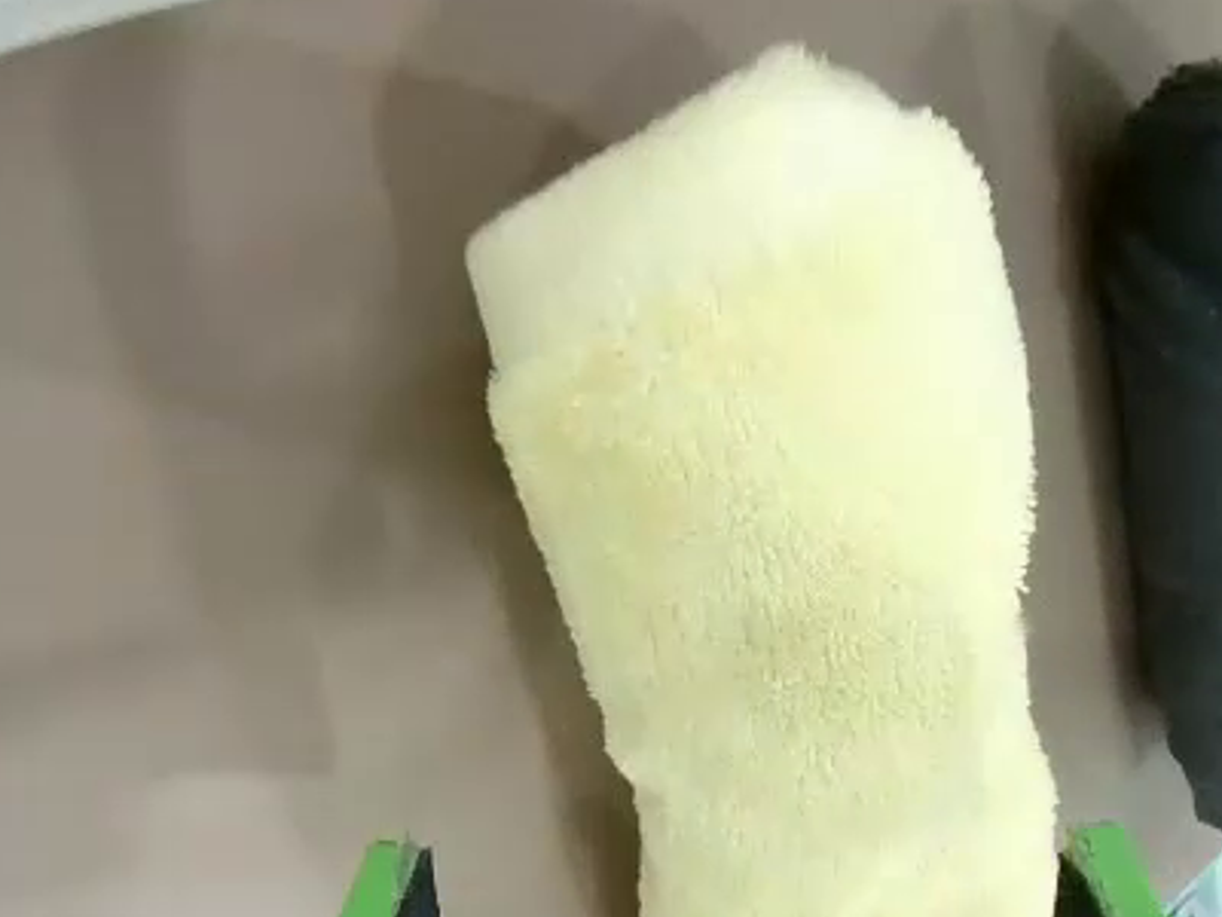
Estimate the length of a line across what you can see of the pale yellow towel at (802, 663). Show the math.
Actual size ≈ 6.5 cm
Endpoints: (598, 711), (1021, 612)
Size in the image = √((1021 − 598)² + (711 − 612)²) = 434 px
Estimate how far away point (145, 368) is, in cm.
14.7
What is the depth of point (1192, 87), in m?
0.238
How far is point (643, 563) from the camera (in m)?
0.151
